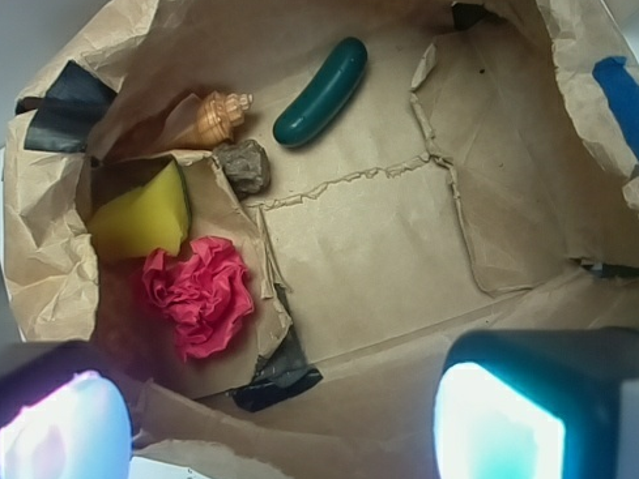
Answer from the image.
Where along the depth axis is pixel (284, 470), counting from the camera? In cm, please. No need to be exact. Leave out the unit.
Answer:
12
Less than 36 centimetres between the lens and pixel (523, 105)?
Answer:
yes
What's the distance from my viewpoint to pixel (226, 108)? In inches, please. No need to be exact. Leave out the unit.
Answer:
9
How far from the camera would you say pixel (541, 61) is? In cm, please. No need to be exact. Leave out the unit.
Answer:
24
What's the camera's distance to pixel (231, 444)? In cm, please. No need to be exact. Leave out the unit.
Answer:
13
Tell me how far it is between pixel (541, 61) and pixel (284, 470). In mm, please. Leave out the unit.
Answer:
236
